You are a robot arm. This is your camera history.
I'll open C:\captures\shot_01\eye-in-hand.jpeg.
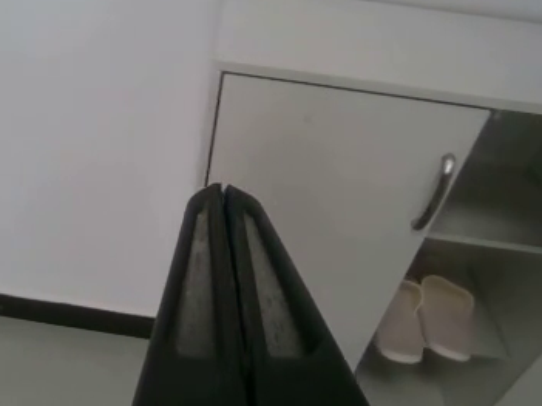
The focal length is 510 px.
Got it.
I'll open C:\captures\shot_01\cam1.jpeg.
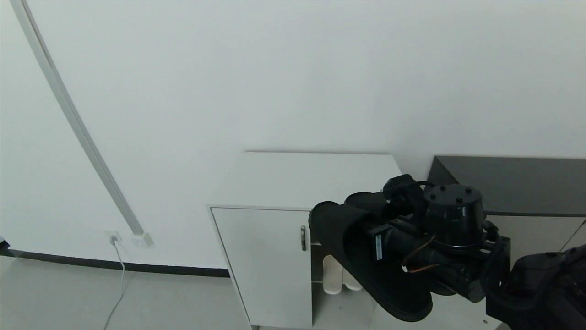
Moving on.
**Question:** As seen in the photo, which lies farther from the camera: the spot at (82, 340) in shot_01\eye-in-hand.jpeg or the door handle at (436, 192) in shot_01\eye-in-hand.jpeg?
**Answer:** the spot at (82, 340) in shot_01\eye-in-hand.jpeg

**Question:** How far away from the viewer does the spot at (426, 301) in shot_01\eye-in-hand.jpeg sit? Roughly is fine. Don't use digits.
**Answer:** ninety-four centimetres

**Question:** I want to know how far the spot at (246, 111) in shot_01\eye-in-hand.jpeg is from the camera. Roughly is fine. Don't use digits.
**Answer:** fifty-two centimetres

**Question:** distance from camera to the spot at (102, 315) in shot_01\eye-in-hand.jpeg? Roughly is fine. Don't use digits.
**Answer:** one hundred fifteen centimetres

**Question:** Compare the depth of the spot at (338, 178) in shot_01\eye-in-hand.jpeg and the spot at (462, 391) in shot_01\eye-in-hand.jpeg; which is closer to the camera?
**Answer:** the spot at (338, 178) in shot_01\eye-in-hand.jpeg

